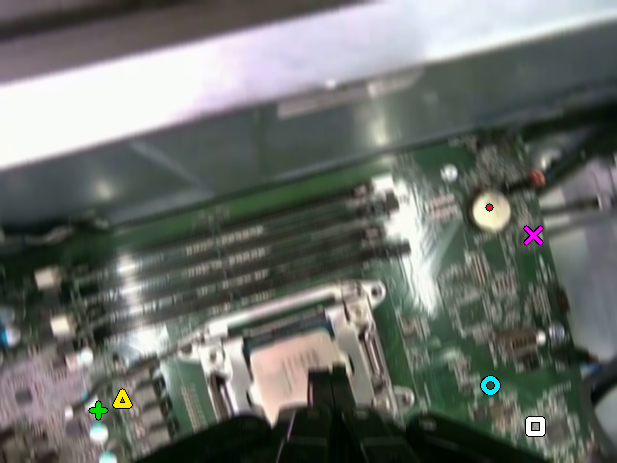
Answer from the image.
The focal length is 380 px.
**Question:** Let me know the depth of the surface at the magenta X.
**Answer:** 7.7 inches

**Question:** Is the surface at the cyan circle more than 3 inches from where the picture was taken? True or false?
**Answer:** true

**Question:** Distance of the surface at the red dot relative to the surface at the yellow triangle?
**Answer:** 7.7 inches

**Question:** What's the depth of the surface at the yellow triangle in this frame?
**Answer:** 6.9 inches

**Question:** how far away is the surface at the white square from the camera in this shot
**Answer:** 7.8 inches

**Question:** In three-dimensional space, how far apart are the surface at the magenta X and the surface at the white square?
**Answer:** 3.9 inches

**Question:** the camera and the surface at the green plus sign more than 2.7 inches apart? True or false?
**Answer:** true

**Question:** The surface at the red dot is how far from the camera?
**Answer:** 7.4 inches

